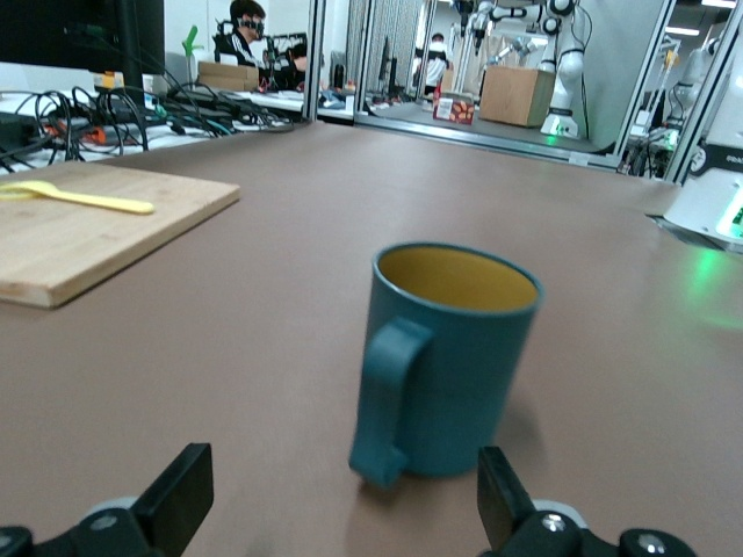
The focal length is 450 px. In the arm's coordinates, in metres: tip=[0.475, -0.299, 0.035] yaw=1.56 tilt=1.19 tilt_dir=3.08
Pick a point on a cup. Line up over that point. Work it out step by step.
Cup: at (453, 382)
Going straight down, the gripper lands at: (336, 537)
Offset right in the image ~ 0.043 m
Offset up in the image ~ 0.032 m
Image right, in the arm's axes = (cos(yaw), sin(yaw)) = (cos(1.56), sin(1.56)) = (0.011, 1.000)
Image up, in the arm's axes = (-sin(yaw), cos(yaw)) = (-1.000, 0.011)
Move = offset right * image right + offset up * image up = 0.043 * (0.011, 1.000) + 0.032 * (-1.000, 0.011) = (-0.032, 0.043) m
New position = tip + move = (0.475, -0.299) + (-0.032, 0.043) = (0.443, -0.256) m
Distance to move = sqrt((-0.032)**2 + 0.043**2) = 0.054 m
Already lined up (within 0.02 m)? 0.054 >= 0.02, so no
